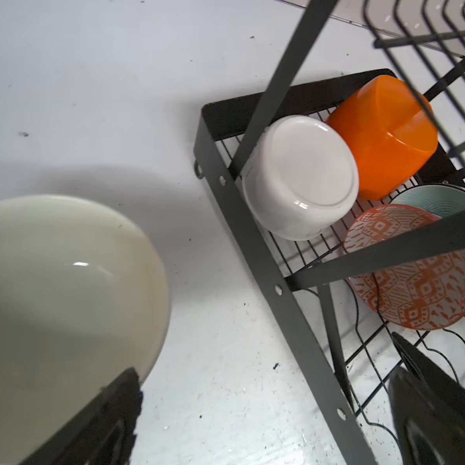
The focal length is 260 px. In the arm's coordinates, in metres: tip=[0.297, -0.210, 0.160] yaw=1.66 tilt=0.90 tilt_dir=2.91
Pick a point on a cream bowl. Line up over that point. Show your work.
Cream bowl: pixel (11, 304)
Where the gripper would land: (196, 357)
Offset right in the image ≈ -0.115 m
Offset up in the image ≈ 0.032 m
Image right, in the arm's axes = (cos(yaw), sin(yaw)) = (cos(1.66), sin(1.66)) = (-0.089, 0.996)
Image up, in the arm's axes = (-sin(yaw), cos(yaw)) = (-0.996, -0.089)
Move = offset right × image right + offset up × image up = -0.115 × (-0.089, 0.996) + 0.032 × (-0.996, -0.089) = (-0.022, -0.117) m
Goal = tip + move = (0.297, -0.210) + (-0.022, -0.117) = (0.275, -0.327) m
Distance to move = √((-0.022)² + (-0.117)²) = 0.119 m
Lined up to begin with (within 0.02 m)? 0.119 ≥ 0.02, so no
